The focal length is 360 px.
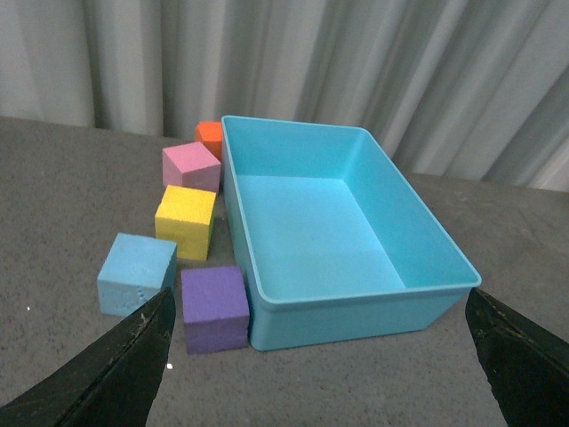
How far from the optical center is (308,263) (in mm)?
467

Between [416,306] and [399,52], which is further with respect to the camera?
[399,52]

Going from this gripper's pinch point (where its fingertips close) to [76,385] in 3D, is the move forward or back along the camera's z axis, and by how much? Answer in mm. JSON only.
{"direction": "back", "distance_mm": 37}

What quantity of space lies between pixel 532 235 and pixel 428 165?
0.23 m

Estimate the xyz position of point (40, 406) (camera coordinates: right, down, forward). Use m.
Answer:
(-0.041, 0.032, 0.059)

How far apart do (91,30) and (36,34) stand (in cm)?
7.3

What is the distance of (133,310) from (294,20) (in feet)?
1.56

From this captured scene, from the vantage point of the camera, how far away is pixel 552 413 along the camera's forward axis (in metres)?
0.07

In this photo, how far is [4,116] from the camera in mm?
565

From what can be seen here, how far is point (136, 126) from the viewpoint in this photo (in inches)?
24.36

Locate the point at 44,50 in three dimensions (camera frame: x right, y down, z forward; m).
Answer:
(-0.345, -0.240, 0.502)

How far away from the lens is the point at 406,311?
361 millimetres

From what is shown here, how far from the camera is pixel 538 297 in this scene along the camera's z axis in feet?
1.72

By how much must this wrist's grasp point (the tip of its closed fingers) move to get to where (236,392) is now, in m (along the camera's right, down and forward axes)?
(-0.053, 0.138, 0.223)

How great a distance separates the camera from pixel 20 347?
0.31m

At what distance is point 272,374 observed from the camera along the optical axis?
1.129 ft

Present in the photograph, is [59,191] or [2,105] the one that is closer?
[59,191]

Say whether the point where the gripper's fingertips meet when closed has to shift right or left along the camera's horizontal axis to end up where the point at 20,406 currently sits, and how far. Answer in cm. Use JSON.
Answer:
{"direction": "left", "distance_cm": 5.3}

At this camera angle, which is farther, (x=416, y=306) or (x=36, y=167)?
(x=36, y=167)

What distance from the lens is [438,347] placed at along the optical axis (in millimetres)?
409

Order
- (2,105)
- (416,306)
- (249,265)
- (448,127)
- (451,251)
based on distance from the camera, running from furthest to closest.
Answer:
1. (448,127)
2. (2,105)
3. (451,251)
4. (416,306)
5. (249,265)

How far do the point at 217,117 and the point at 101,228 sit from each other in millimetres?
300

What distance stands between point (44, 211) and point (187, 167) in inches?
7.20

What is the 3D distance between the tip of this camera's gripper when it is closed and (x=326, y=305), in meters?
0.22

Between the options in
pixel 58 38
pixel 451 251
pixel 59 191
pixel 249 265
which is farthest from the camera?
pixel 58 38

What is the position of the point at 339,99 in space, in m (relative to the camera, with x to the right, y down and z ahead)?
(0.103, -0.226, 0.672)

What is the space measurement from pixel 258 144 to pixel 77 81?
0.30 m
